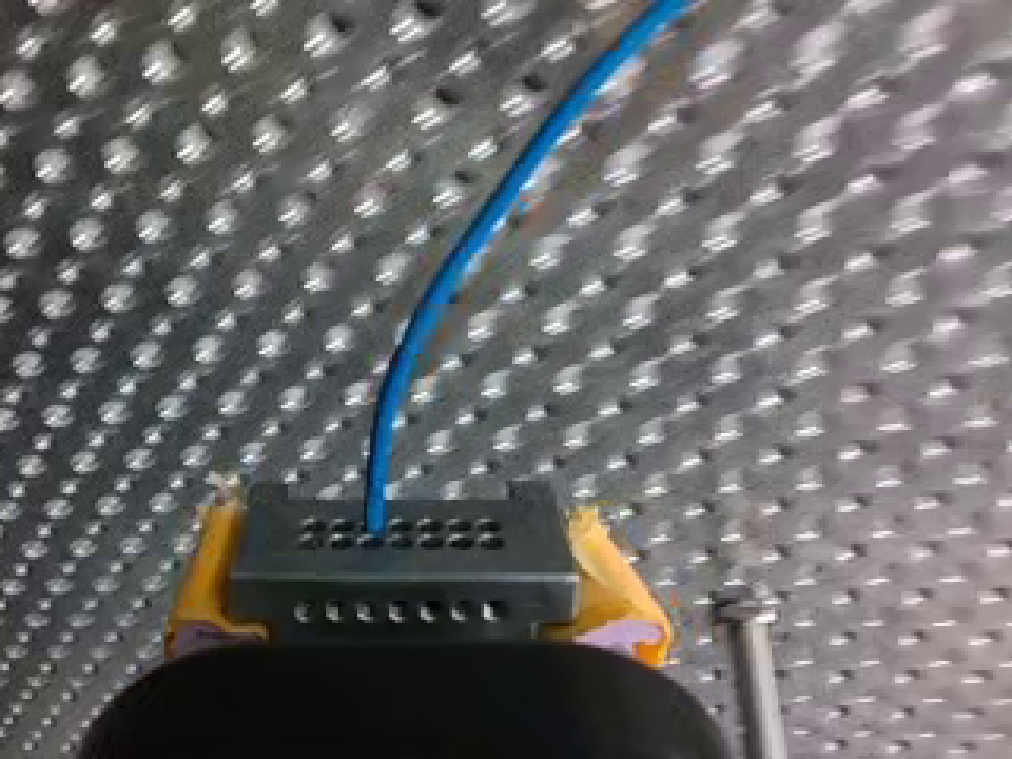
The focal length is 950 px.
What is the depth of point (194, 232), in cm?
24.8
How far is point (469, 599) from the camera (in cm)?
11.1
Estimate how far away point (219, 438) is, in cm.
29.4
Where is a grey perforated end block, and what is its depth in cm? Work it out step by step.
Position in the image: (460, 577)
Endpoints: (235, 562), (570, 562)
Apparent size = 570 − 235 = 335 px
True size ≈ 4.0 cm
Depth = focal length × true size / apparent size = 950 × 4.0 / 335 = 11.3 cm
